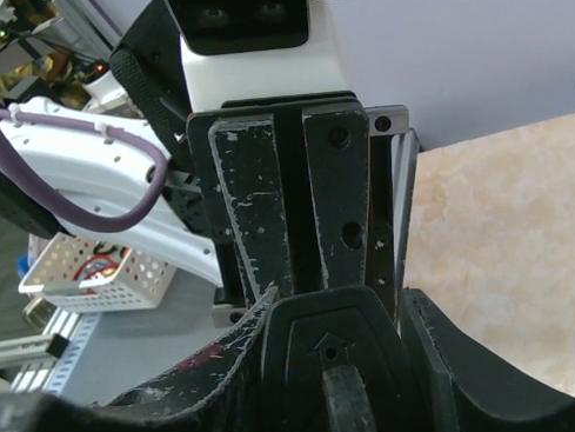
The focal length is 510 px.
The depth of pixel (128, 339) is seventy-one centimetres.
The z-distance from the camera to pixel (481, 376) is eight centimetres.
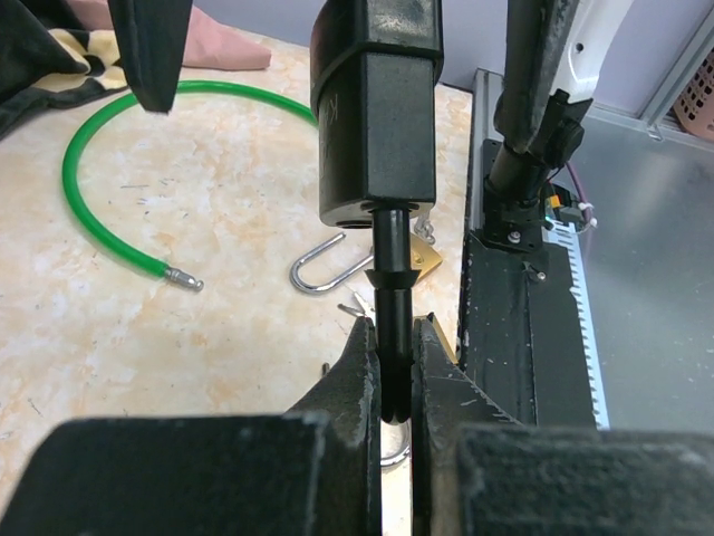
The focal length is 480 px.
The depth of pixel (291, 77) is sixty-seven centimetres.
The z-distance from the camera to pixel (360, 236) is forty-nine centimetres.
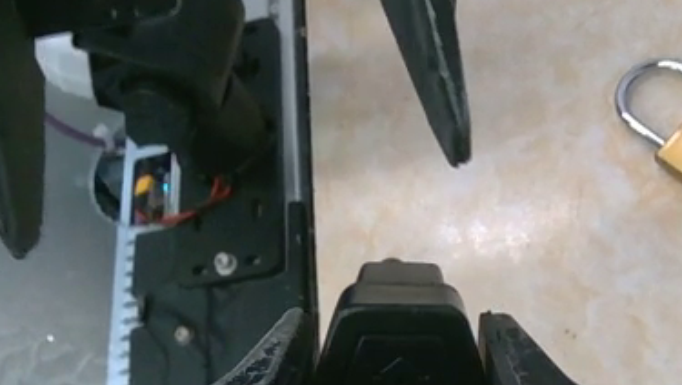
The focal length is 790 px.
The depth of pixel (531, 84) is forty-nine centimetres.
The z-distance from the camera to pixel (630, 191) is forty-four centimetres.
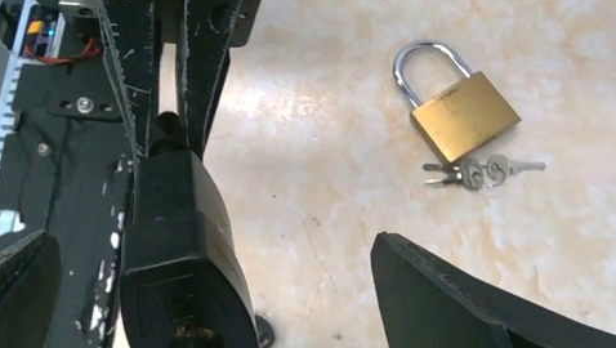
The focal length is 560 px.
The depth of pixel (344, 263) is forty-three centimetres.
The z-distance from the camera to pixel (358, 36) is forty-eight centimetres.
